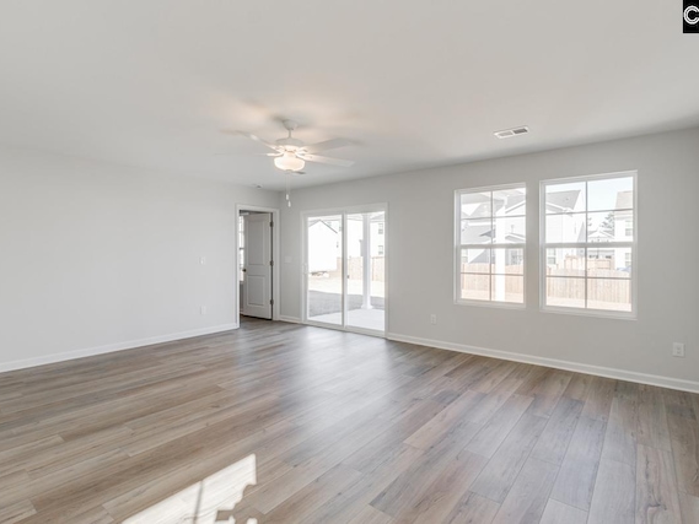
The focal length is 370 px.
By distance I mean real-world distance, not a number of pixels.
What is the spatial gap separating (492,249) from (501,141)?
4.71 feet

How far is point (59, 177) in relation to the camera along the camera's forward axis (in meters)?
4.63

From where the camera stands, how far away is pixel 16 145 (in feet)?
14.0

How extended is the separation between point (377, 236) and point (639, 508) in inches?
179

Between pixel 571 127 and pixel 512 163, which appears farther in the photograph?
pixel 512 163

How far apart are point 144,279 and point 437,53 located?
5.02 meters

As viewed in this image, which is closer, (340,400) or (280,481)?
(280,481)

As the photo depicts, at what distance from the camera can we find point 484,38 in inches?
83.6

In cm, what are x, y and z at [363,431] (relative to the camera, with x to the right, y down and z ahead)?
(10, 129, 280)

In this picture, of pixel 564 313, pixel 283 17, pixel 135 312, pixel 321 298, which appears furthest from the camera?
pixel 321 298

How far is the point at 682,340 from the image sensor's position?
3.63m

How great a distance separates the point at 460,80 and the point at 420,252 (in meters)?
3.02

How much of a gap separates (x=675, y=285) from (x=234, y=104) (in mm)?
4525

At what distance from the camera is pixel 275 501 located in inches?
79.1

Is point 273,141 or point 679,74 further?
point 273,141

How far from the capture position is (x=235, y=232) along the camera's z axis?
21.6 feet

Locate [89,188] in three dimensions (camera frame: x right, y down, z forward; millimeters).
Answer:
(-3437, -973, 4893)

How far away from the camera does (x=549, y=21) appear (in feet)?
6.44

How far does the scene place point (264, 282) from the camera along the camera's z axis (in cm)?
756

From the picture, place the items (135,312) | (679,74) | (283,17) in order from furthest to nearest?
(135,312) > (679,74) > (283,17)

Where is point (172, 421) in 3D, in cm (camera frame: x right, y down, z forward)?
(-143, 129, 299)

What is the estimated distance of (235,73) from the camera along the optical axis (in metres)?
2.54

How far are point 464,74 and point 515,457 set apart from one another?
103 inches
